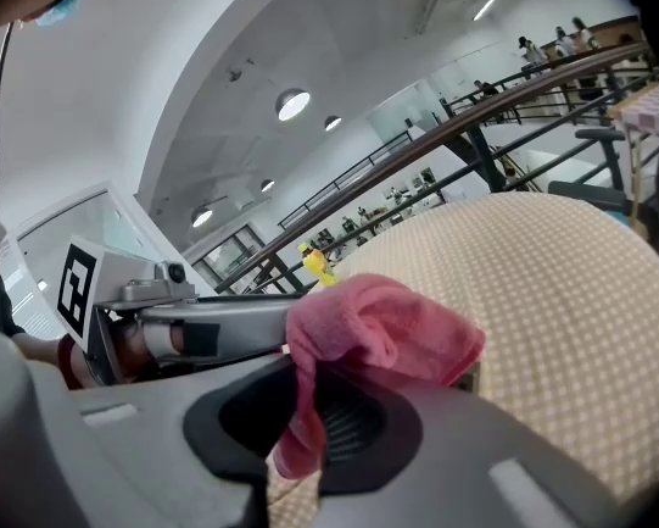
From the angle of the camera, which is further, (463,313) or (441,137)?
(441,137)

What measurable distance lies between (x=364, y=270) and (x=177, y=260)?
158.3cm

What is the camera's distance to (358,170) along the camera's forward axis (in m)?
6.144

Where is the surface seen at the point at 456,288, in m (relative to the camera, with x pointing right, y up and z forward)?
(0.273, -0.051, 0.361)

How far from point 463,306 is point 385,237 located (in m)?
0.478

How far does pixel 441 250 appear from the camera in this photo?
47.7 centimetres

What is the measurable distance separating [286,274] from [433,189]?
3.530 feet

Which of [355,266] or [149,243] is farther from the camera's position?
[149,243]

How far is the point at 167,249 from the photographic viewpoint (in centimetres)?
125.5

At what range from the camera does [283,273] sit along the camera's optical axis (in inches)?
52.79

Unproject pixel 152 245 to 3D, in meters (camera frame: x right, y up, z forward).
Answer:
(-1.495, 0.161, 1.160)

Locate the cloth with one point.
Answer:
(385, 329)

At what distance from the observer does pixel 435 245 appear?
50.9 centimetres

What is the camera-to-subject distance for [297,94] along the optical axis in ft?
5.909

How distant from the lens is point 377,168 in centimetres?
81.3

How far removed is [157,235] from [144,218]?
0.211 metres

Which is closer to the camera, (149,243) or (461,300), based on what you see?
(461,300)

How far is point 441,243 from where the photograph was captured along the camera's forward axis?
49.9cm
